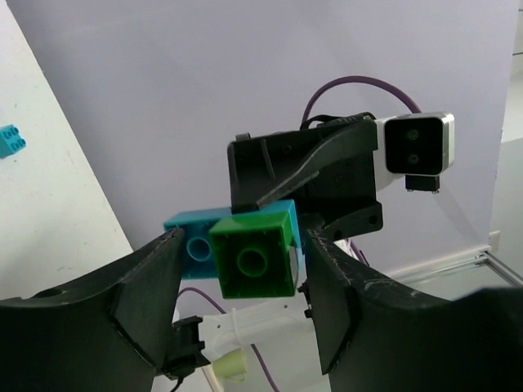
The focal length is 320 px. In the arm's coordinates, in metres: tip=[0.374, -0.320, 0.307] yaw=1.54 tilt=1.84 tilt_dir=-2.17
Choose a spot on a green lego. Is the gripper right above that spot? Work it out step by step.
Green lego: at (253, 260)
Where the gripper would land: (243, 235)
Offset right in the picture ≈ 0.011 m
Offset up in the picture ≈ -0.015 m
Picture right, in the arm's axes = (cos(yaw), sin(yaw)) = (cos(1.54), sin(1.54)) = (0.031, 1.000)
Picture up, in the arm's axes = (-sin(yaw), cos(yaw)) = (-1.000, 0.031)
Move = offset right · picture right + offset up · picture up = 0.011 · (0.031, 1.000) + (-0.015) · (-1.000, 0.031) = (0.015, 0.011) m
New position = tip + move = (0.374, -0.320) + (0.015, 0.011) = (0.389, -0.309) m
Distance to move = √(0.015² + 0.011²) = 0.019 m
Lined up (within 0.02 m)? 0.019 < 0.02, so yes
